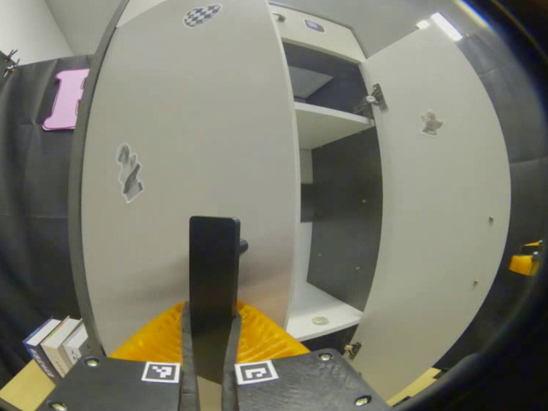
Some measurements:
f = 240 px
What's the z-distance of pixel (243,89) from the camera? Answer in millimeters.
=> approximately 160 mm
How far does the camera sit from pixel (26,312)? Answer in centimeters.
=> approximately 38.3 cm
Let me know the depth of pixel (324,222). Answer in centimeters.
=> approximately 51.5 cm
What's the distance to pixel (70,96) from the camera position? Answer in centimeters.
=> approximately 48.8 cm
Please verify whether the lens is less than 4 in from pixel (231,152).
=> no
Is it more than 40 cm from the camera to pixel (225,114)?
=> no
